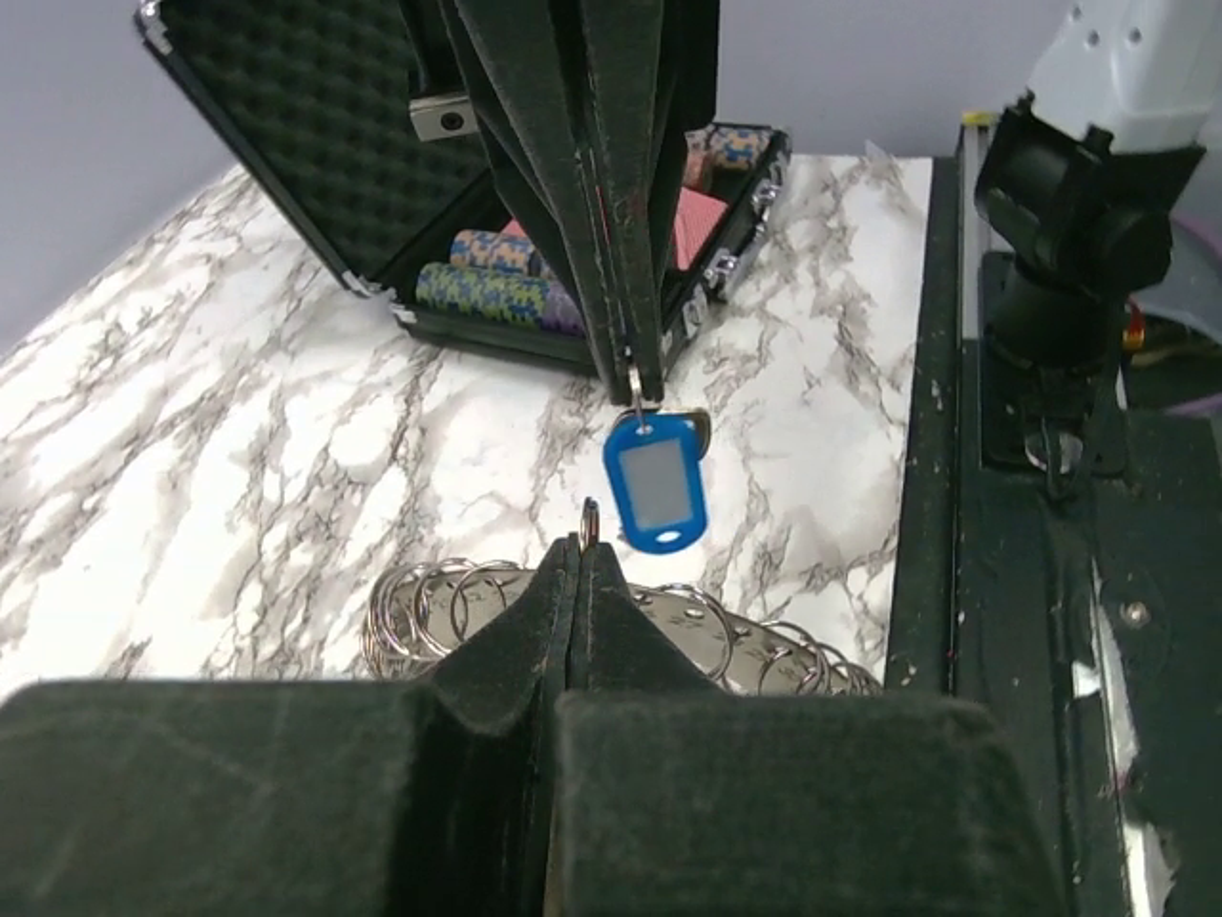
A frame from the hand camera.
Could you tell me the width of the blue tag in inches? Just the number. -> 0.8
